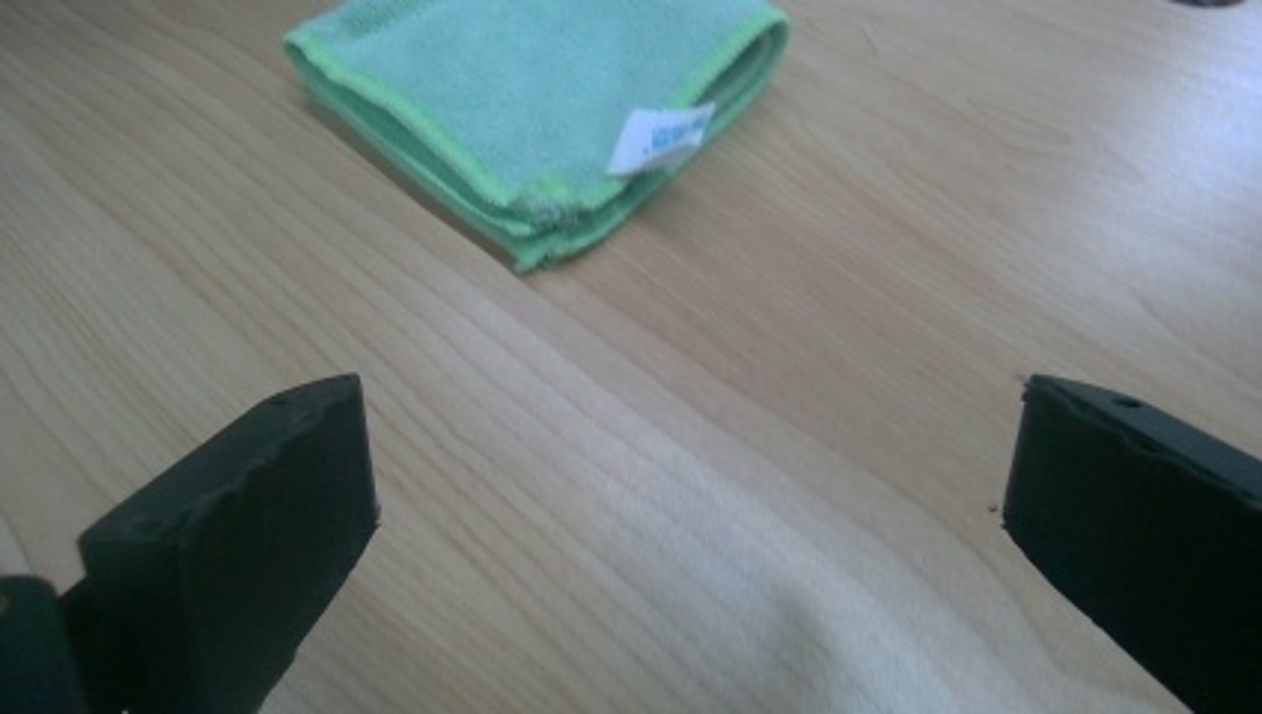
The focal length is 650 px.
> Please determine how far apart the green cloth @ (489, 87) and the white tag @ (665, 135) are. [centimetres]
around 6.0 cm
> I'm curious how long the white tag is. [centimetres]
around 2.5 cm
